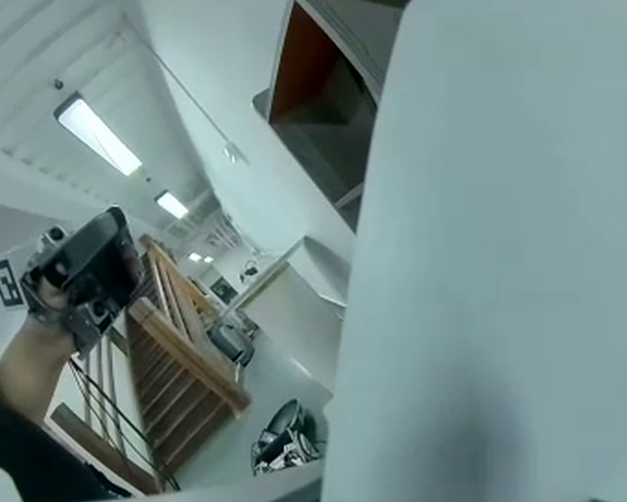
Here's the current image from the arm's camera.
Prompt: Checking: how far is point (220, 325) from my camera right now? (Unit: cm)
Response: 361.0 cm

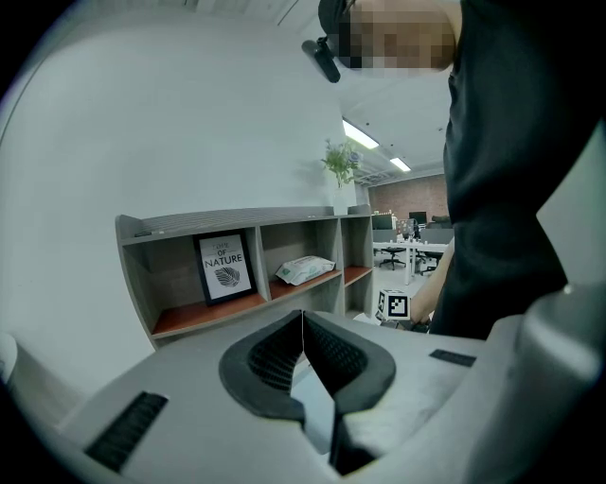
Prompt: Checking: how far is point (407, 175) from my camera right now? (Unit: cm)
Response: 389.5 cm

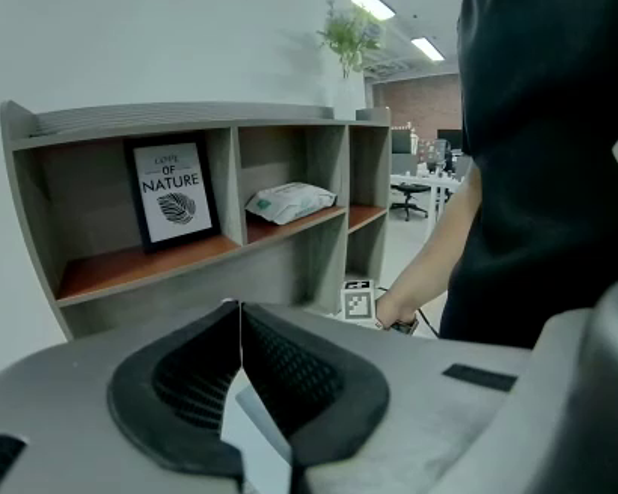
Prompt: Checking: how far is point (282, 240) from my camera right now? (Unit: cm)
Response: 64.8 cm

